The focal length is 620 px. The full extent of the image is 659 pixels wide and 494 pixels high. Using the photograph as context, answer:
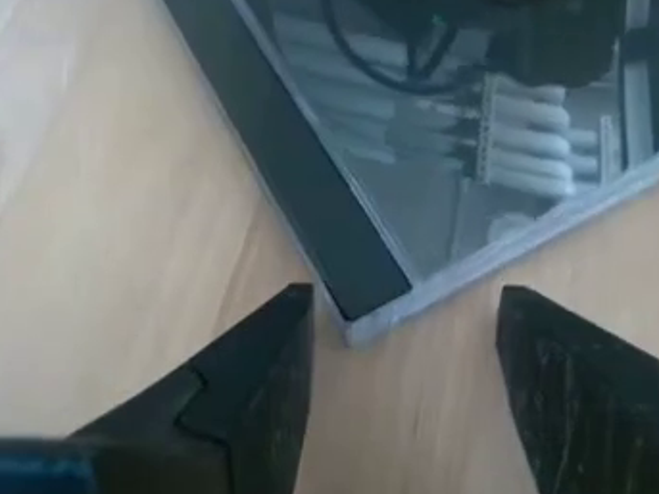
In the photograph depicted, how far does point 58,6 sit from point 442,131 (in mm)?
93

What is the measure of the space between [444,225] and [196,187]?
0.159 ft

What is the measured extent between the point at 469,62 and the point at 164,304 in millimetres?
77

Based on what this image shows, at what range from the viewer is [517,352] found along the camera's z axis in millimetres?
98

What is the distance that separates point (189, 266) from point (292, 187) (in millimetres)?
24

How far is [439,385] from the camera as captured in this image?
103 millimetres

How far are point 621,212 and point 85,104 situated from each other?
4.32 inches

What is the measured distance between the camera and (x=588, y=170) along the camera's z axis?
11.6cm

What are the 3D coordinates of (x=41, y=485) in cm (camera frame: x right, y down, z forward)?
(-1.6, 1.3, 3.5)

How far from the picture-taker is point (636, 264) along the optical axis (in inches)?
4.37

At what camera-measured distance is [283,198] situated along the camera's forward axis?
11.7 centimetres

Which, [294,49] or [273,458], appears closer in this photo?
[273,458]

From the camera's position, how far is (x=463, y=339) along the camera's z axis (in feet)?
0.352

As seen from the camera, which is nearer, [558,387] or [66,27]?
[558,387]

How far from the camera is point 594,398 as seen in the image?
0.074m

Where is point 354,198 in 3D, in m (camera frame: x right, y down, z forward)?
(0.005, -0.009, 0.115)

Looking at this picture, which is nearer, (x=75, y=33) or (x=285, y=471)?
(x=285, y=471)

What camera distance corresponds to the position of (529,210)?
4.46 inches

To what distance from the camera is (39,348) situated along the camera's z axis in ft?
0.358

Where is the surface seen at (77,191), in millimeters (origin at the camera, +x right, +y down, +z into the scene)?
(-49, -11, 122)
